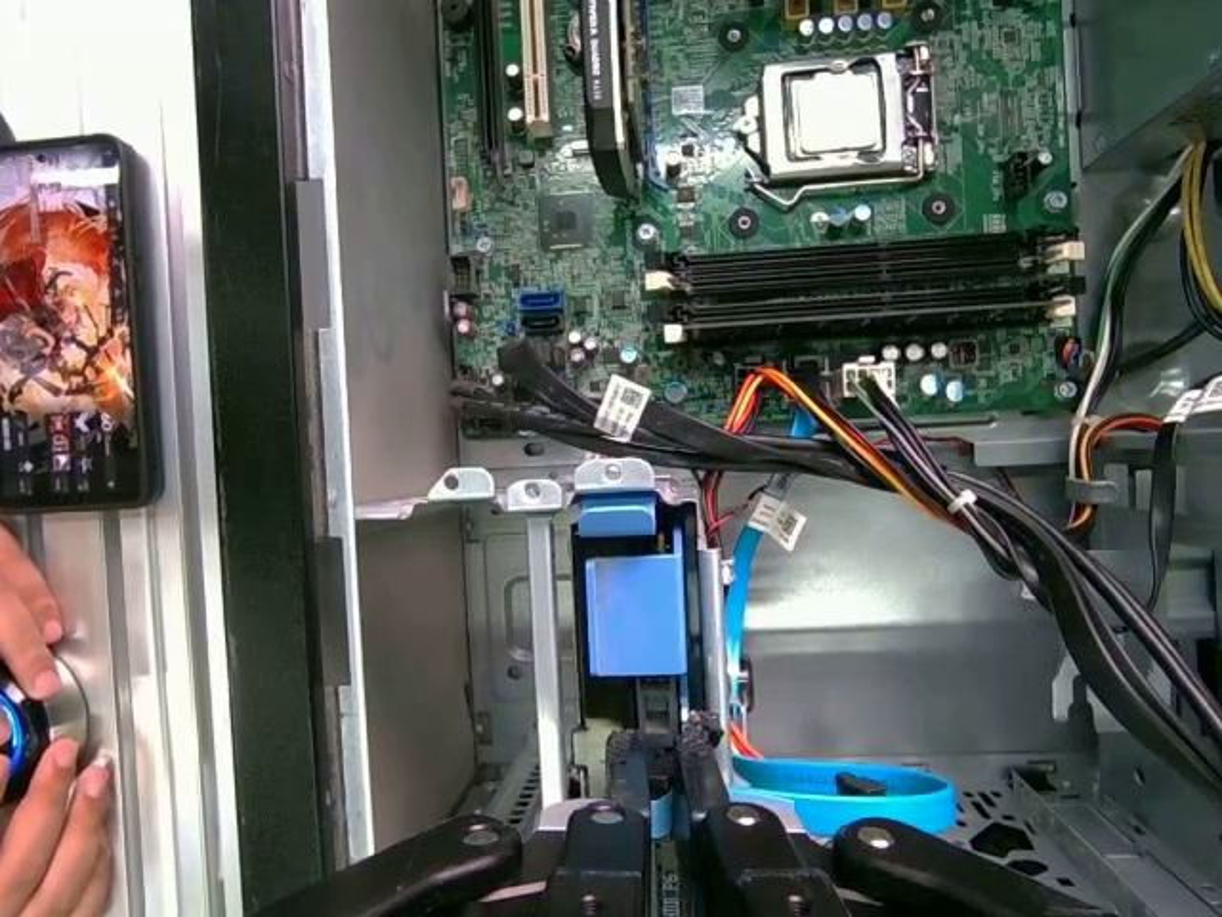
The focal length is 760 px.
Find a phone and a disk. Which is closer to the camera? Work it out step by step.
Phone: pixel (67, 318), depth ~ 33.7 cm
Disk: pixel (634, 614), depth ~ 16.5 cm
Compare the depths: 16.5 < 33.7
Answer: disk
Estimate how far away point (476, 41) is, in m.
0.31
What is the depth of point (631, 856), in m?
0.10
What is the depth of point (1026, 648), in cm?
30.8
